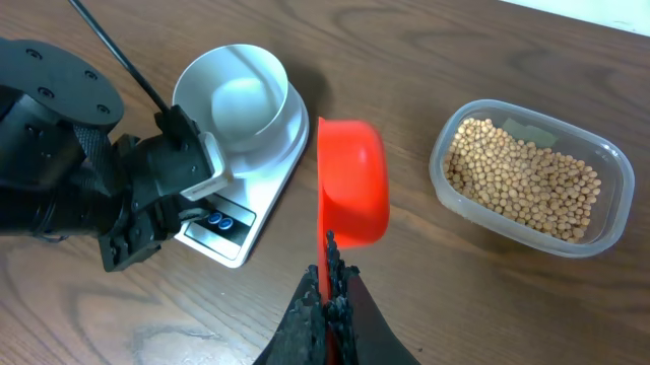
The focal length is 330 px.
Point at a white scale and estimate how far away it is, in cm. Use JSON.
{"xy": [221, 236], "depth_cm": 35.1}
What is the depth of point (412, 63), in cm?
42.5
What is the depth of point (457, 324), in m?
0.318
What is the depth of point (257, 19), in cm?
47.5
